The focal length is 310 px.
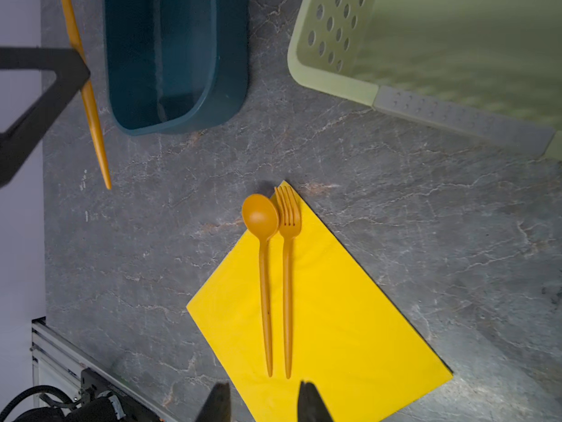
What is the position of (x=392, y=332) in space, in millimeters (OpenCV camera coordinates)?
(90, 93, 253)

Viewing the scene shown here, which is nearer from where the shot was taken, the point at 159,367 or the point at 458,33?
the point at 458,33

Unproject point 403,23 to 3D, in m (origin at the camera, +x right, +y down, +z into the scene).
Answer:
(0.091, -0.132, 0.243)

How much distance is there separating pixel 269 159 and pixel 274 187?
3.6cm

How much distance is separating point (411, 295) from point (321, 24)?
0.646 ft

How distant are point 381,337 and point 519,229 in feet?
0.40

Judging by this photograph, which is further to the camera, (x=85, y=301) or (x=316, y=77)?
(x=85, y=301)

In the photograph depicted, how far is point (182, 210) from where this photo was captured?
0.38 m

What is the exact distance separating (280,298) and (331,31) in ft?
0.72

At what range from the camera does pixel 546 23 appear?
204mm

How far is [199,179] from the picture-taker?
1.182 ft

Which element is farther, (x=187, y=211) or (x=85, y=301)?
(x=85, y=301)

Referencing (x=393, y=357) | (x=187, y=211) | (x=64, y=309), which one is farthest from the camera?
(x=64, y=309)

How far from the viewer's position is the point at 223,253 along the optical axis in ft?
1.13

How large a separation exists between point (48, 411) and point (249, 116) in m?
0.43

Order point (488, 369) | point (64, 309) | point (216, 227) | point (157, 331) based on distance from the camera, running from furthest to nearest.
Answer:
1. point (64, 309)
2. point (157, 331)
3. point (216, 227)
4. point (488, 369)

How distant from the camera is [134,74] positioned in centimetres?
35.9

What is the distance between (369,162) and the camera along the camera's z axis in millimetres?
261

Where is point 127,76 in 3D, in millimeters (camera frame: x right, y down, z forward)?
(-179, -146, 353)

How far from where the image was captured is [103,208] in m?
0.47

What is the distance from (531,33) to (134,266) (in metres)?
0.47

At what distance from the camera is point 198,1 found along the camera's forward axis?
348mm

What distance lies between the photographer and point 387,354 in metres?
0.26
